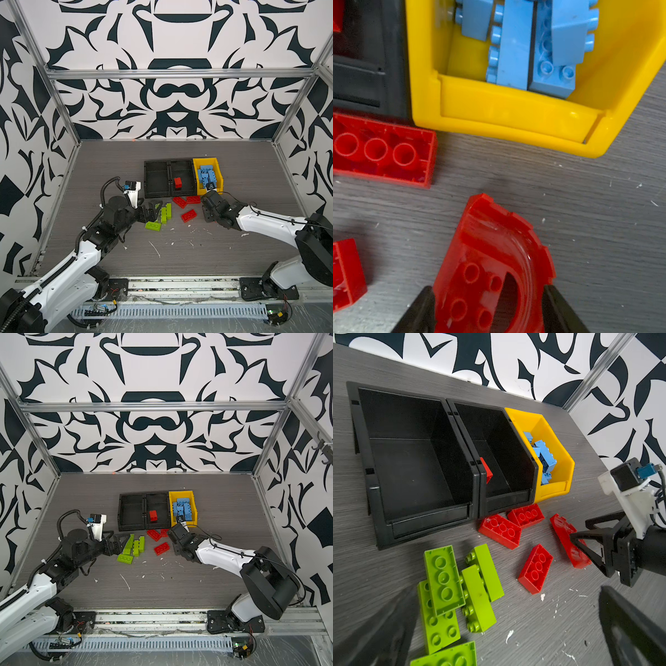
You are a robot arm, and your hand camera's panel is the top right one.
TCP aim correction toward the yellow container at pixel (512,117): right by 0.5 inches, up by 2.4 inches
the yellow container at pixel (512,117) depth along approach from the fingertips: 2.3 inches
